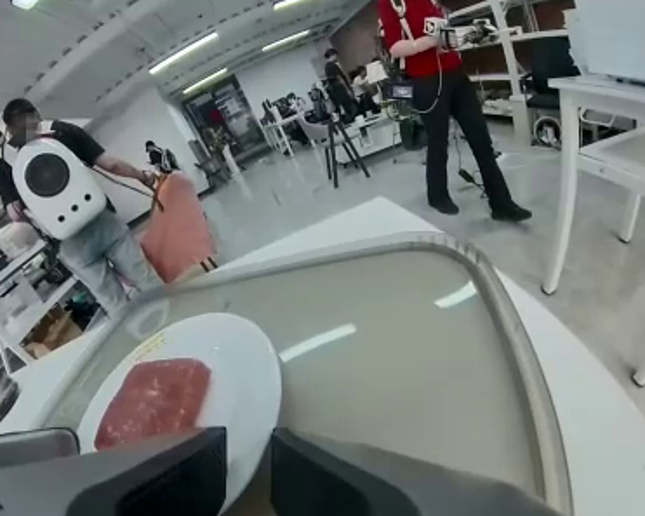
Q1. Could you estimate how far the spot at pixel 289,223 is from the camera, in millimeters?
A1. 2381 mm

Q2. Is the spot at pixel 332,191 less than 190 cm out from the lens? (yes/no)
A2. no

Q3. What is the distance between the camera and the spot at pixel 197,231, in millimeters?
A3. 1538 mm

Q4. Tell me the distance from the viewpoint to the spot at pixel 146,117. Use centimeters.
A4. 394.4 cm

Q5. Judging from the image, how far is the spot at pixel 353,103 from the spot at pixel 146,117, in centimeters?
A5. 367.7 cm

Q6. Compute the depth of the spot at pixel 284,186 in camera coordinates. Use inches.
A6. 134.6 in

